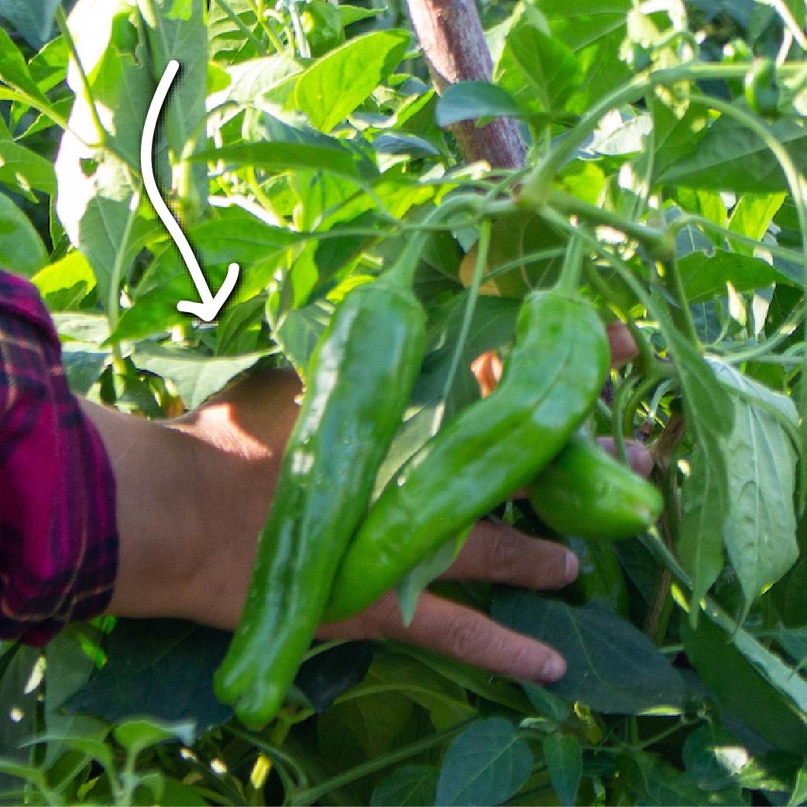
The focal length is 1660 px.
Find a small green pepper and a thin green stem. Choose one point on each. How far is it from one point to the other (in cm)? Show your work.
Small green pepper: pixel (324, 482), depth ≈ 47.7 cm
Thin green stem: pixel (465, 322), depth ≈ 48.3 cm
Difference in the image plane ≈ 6.2 cm
Depth difference = 48.3 - 47.7 = 0.6 cm
Straight-line distance = sqrt(difference in the image plane^2 + depth difference^2) = sqrt(6.2^2 + 0.6^2) = 6.2 cm
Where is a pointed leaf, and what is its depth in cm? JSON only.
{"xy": [596, 654], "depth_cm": 56.8}
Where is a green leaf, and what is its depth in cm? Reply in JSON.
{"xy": [704, 465], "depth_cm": 49.1}
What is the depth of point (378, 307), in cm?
47.4
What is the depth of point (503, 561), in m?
0.575
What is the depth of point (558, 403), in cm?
46.3
